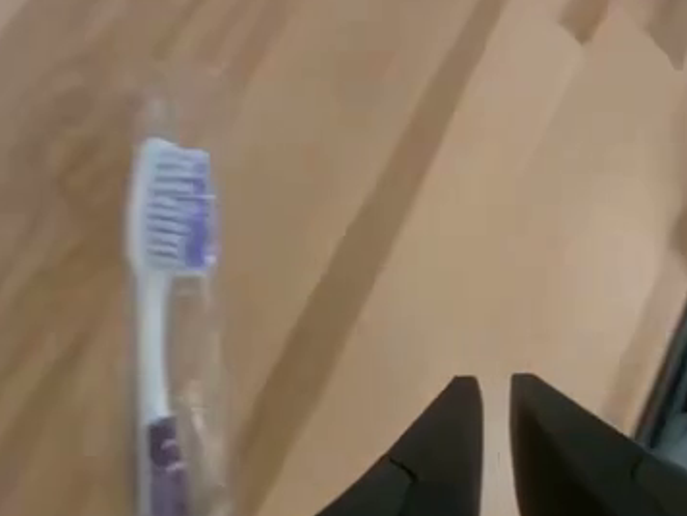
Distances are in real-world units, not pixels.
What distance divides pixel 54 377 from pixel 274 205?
0.216ft

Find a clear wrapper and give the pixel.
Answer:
(168, 344)

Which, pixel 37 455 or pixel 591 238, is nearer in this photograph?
pixel 37 455

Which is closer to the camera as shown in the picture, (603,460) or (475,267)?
(603,460)

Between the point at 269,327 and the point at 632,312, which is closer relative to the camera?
the point at 269,327

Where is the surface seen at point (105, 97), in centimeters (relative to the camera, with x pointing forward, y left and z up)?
(15.6, 5.4, 3.7)

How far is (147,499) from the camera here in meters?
0.156

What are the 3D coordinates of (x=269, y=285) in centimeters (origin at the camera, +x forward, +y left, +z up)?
(17.2, 1.9, -0.7)

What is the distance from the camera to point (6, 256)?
150 millimetres

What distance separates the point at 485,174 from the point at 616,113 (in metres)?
0.065

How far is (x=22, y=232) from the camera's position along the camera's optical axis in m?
0.151

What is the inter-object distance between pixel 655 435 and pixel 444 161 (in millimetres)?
146

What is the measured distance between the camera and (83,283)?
155mm

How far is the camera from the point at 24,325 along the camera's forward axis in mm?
151

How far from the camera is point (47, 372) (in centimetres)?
15.3

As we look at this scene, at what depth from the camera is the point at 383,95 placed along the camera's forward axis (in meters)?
0.184

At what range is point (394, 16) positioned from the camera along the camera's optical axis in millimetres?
185

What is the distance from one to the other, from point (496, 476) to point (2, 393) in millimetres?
144
